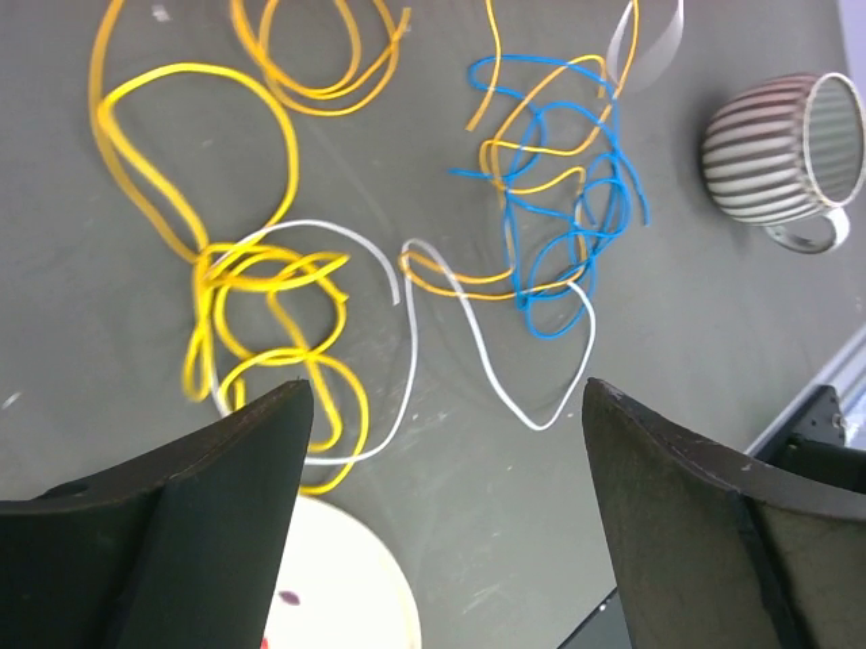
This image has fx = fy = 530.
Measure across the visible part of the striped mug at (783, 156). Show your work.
True size ≈ 12.3 cm
Endpoints: (783, 77), (783, 245)
Size in the image = 245 − 77 = 168 px
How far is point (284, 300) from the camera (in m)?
0.24
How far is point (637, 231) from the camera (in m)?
0.36
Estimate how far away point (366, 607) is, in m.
0.26
